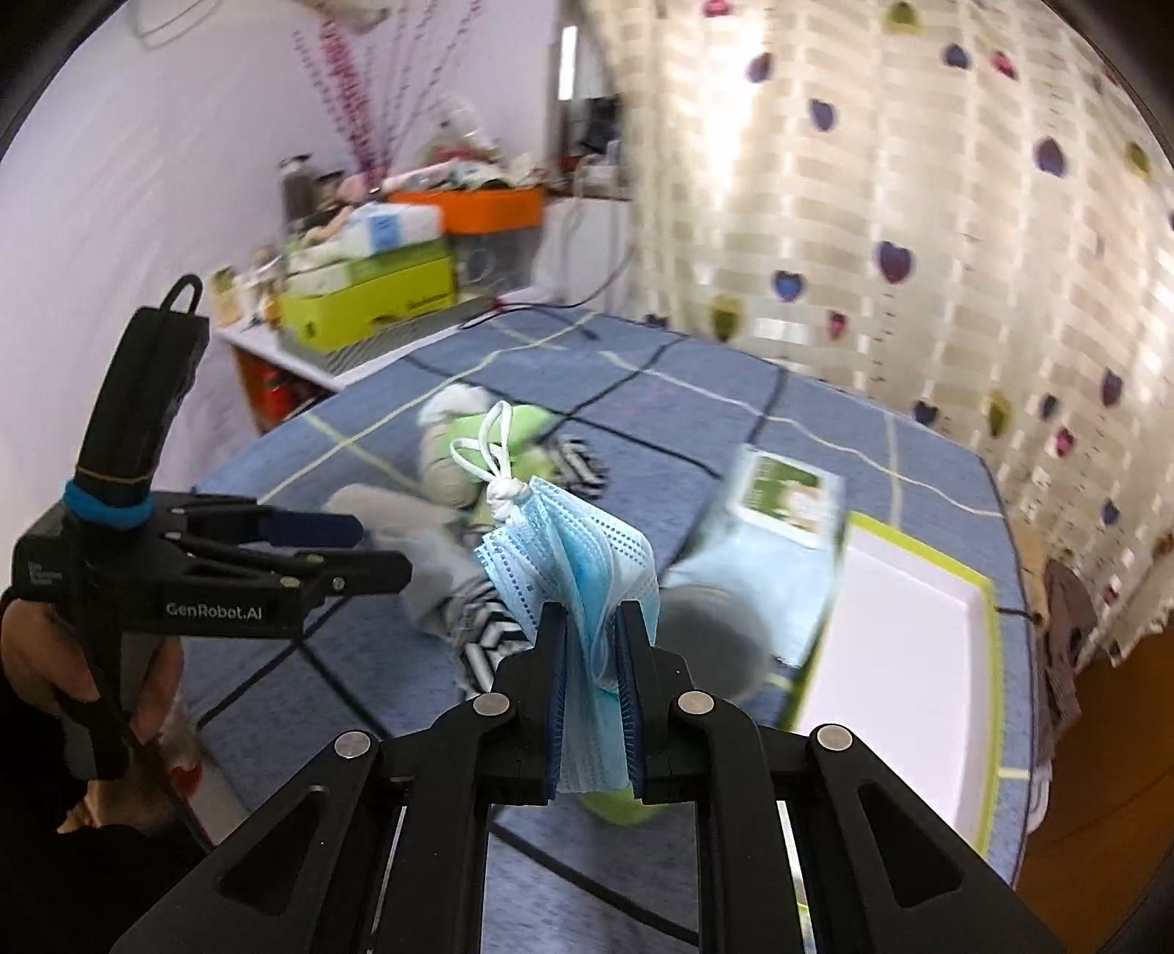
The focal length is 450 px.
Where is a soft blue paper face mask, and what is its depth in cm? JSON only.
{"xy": [556, 548], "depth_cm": 12.4}
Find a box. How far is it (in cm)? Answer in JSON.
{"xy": [323, 323], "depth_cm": 53.1}
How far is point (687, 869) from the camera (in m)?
0.16
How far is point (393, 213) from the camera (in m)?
0.53
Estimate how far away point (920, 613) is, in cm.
27.7
